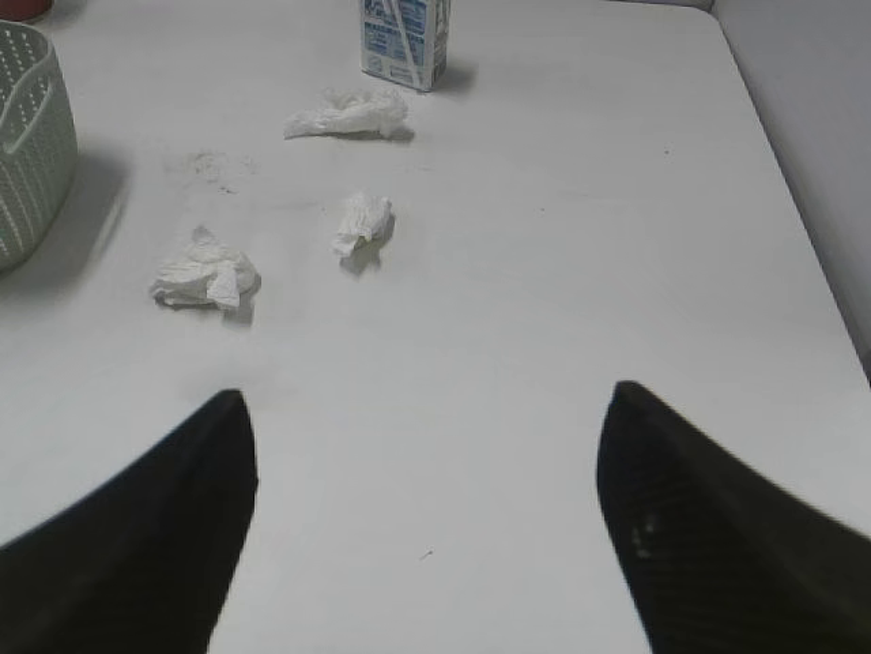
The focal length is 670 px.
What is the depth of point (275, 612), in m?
0.307
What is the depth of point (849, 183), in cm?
45.3
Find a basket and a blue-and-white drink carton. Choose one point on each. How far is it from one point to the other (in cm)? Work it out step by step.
Basket: pixel (33, 164), depth ≈ 39.4 cm
Blue-and-white drink carton: pixel (404, 38), depth ≈ 52.0 cm
Difference in the image plane ≈ 24.4 cm
Depth difference = 52.0 - 39.4 = 12.6 cm
Distance = √(difference in the image plane² + depth difference²) = √(24.4² + 12.6²) = 27.5 cm
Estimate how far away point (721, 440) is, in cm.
36.1
